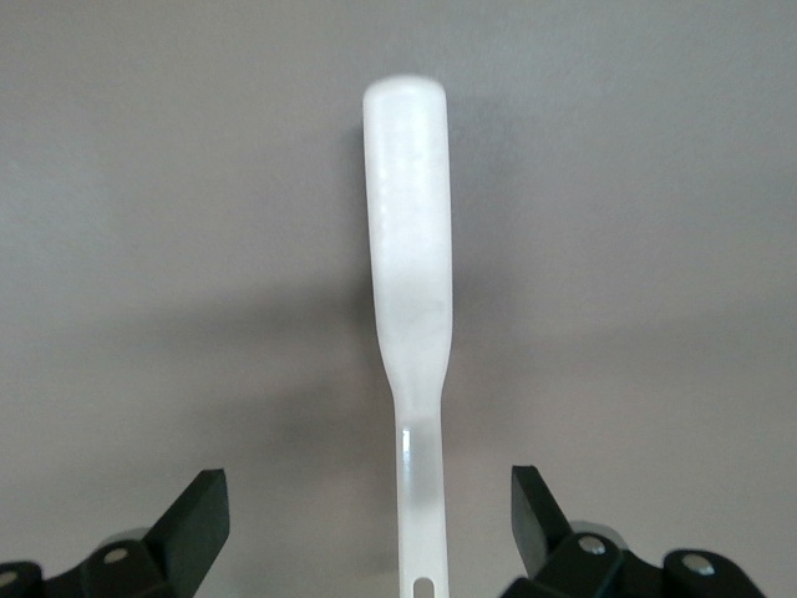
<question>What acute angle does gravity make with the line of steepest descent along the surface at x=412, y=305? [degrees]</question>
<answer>80°</answer>
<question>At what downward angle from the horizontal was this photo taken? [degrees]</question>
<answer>78°</answer>
